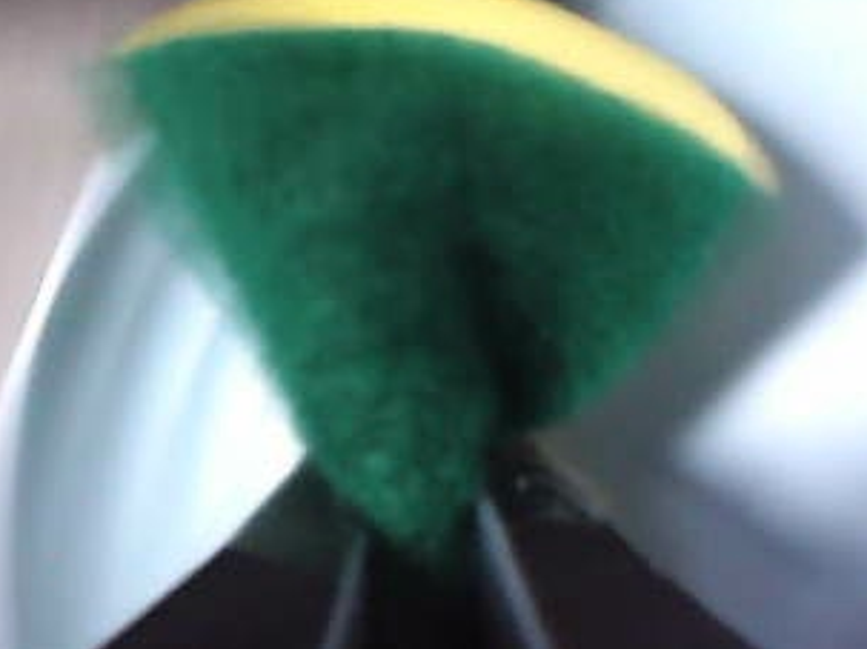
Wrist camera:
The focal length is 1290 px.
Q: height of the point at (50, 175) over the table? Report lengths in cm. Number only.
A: 0.0
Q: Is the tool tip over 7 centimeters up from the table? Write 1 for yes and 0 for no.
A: 1
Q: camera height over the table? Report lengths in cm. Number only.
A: 25.9
